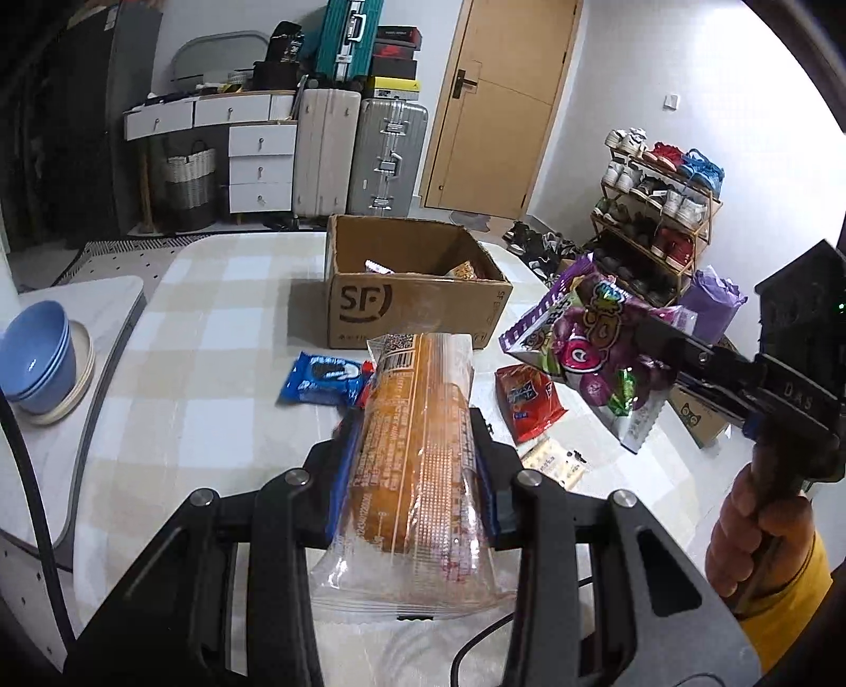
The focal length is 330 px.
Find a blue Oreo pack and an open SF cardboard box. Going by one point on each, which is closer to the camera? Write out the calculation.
Blue Oreo pack: pixel (323, 378), depth ≈ 34.4 cm
Open SF cardboard box: pixel (418, 312), depth ≈ 40.6 cm
Comparison: 34.4 < 40.6
Closer to the camera: blue Oreo pack
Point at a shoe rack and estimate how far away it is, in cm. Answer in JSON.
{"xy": [661, 212], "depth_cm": 131.4}
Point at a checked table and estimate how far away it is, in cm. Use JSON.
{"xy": [212, 328], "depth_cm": 39.4}
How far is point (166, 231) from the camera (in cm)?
152.0
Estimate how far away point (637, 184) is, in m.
1.463
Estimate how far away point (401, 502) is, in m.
0.072
